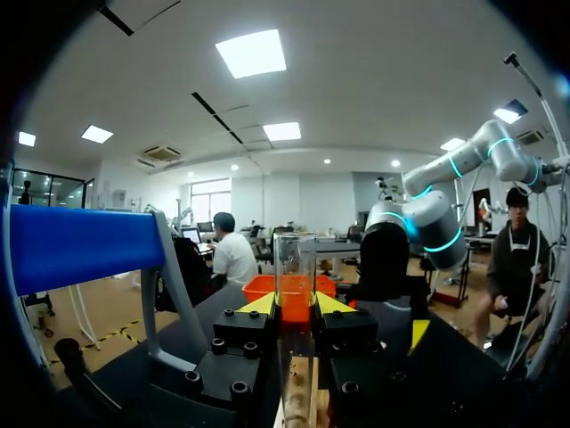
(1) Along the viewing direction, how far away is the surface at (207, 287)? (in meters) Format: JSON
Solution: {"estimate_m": 1.17}
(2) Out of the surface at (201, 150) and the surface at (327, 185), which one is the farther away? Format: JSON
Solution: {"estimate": "surface at (327, 185)"}
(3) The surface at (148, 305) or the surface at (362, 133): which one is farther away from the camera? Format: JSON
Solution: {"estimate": "surface at (362, 133)"}
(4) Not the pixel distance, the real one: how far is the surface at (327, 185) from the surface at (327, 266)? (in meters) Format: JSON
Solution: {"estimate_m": 2.41}
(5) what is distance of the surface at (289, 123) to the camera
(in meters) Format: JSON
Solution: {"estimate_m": 2.74}
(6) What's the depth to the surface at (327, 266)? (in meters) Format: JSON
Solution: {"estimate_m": 3.72}
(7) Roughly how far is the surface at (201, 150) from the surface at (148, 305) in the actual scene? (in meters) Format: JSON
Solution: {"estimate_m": 4.02}
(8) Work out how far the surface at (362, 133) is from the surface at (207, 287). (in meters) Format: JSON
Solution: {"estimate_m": 3.38}
